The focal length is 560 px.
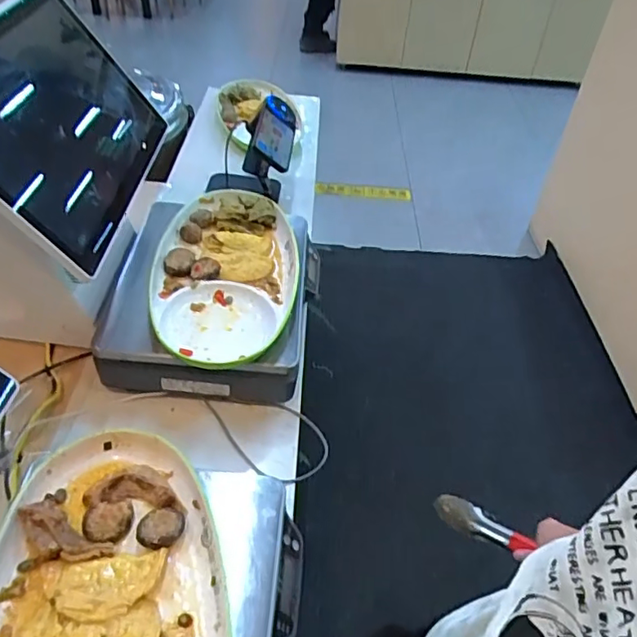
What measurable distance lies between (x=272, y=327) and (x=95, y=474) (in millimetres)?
265

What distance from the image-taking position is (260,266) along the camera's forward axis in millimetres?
784

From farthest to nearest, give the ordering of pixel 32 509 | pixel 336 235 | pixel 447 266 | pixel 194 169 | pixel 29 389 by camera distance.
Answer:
pixel 336 235, pixel 447 266, pixel 194 169, pixel 29 389, pixel 32 509

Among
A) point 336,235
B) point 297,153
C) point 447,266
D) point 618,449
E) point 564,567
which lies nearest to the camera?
point 564,567

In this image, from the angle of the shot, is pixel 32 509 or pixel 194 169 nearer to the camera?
pixel 32 509

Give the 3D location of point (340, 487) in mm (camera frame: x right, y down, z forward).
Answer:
(62, 470, 1566)

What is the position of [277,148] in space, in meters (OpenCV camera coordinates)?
(-0.070, -0.290, 0.962)

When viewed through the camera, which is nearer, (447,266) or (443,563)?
(443,563)

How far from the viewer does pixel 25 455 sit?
663 mm

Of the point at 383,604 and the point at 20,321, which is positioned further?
the point at 383,604

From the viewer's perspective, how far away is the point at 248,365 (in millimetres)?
685

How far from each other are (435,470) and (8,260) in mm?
1284

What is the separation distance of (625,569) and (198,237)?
69.1cm

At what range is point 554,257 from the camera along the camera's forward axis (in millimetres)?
2081

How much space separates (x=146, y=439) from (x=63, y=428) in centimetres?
18.4

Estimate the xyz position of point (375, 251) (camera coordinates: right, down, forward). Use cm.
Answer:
(21.1, -25.1, 210.3)

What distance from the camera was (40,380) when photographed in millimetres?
743

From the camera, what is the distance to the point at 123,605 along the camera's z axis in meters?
0.455

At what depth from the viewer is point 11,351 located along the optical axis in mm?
763

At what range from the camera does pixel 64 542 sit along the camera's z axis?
1.565 feet

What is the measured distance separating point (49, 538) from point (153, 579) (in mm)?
95

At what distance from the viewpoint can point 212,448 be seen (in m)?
0.712

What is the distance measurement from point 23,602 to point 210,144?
2.960ft
